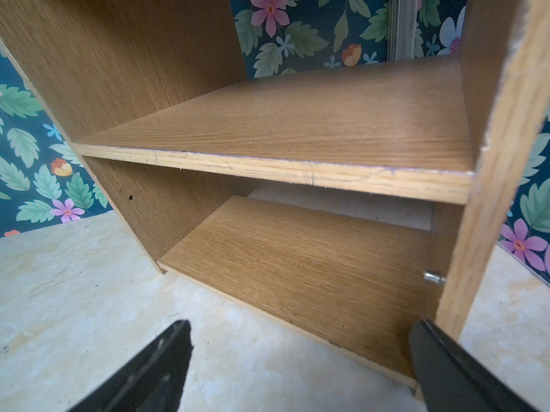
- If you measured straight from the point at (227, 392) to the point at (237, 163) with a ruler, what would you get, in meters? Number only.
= 0.177
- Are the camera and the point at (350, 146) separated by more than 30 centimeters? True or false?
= false
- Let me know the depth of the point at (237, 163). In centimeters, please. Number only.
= 13.1
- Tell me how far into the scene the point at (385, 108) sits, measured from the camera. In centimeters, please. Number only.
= 14.3
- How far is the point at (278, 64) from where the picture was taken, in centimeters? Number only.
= 44.3
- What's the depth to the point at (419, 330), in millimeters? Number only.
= 86
